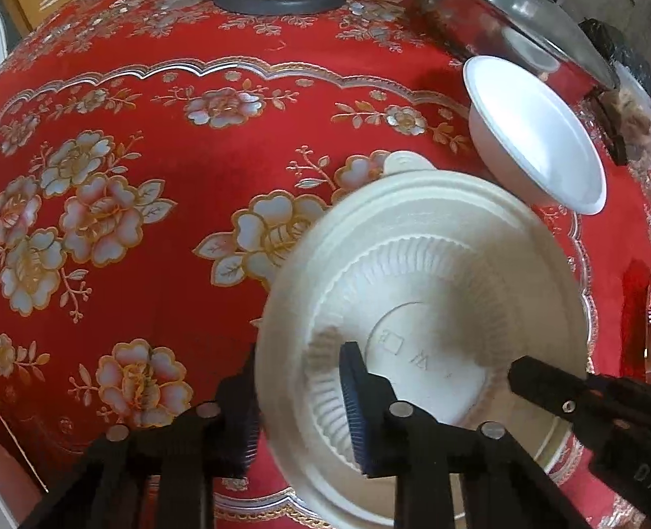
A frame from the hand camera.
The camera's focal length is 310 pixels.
From where the picture was taken, the spot at (499, 213) is about 11.8 cm away.
The distance between the lens and the spot at (501, 316) is 13.7 cm.
The direct distance between the spot at (441, 419) and the spot at (428, 368) works out to 2.7 cm.
